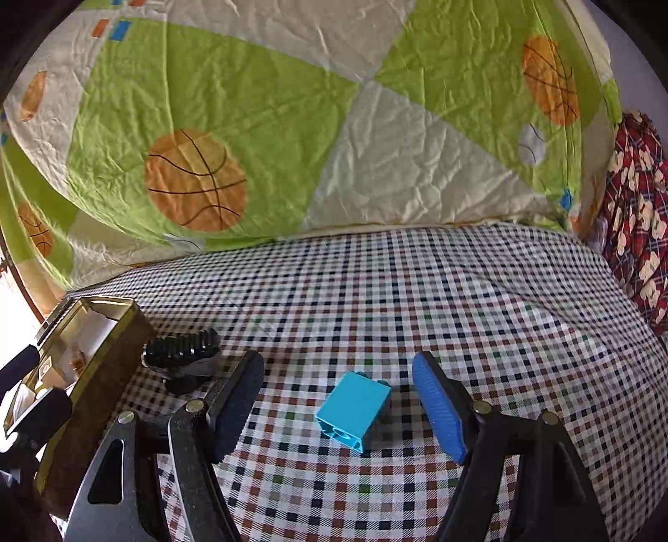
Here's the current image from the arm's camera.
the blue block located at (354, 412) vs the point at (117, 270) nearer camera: The blue block located at (354, 412)
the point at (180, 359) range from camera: 170 mm
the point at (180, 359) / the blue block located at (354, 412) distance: 139 mm
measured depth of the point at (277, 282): 295 mm
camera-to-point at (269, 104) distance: 233 mm
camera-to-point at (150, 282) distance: 342 mm
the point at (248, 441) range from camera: 148 mm
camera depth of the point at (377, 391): 142 mm
